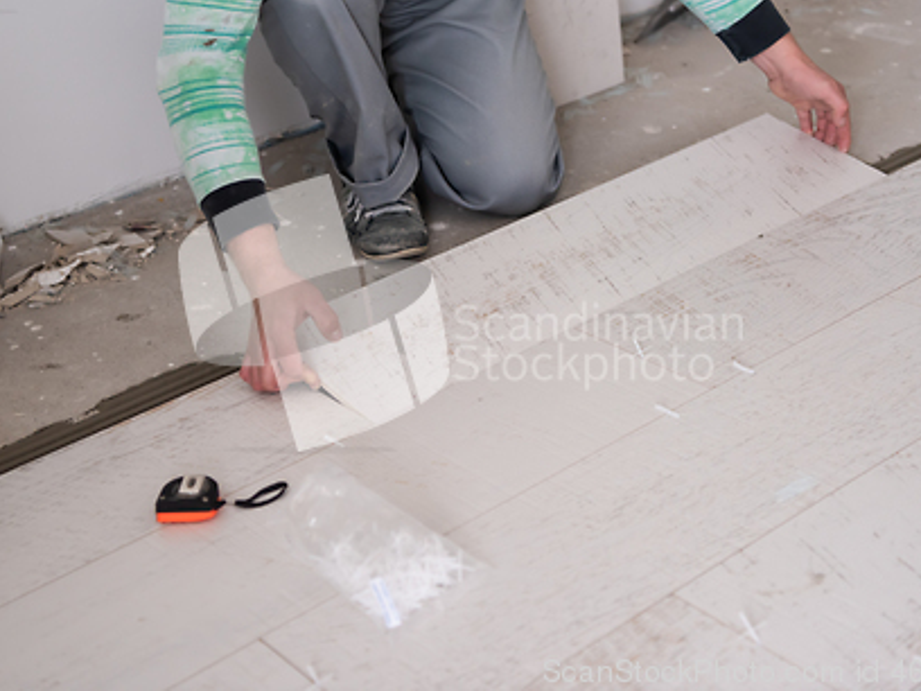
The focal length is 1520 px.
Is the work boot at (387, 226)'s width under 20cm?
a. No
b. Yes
b. Yes

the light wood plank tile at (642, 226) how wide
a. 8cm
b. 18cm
b. 18cm

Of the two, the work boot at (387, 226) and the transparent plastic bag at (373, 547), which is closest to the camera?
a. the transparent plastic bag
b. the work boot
a. the transparent plastic bag

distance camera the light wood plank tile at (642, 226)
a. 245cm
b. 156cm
a. 245cm

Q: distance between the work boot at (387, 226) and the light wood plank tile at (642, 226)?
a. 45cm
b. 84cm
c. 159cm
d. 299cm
a. 45cm

